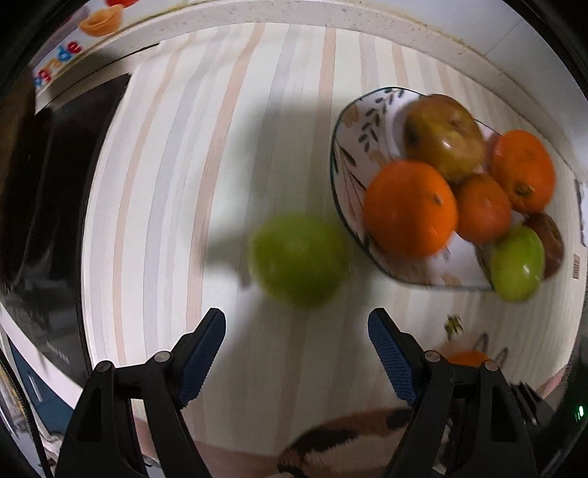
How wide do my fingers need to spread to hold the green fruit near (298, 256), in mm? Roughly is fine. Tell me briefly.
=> roughly 53 millimetres
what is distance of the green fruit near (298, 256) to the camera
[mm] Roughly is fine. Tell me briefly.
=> Approximately 111 millimetres.
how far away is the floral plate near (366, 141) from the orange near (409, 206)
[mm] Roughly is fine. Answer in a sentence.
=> The distance is about 73 millimetres.
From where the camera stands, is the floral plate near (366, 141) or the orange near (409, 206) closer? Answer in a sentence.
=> The nearer one is the orange.
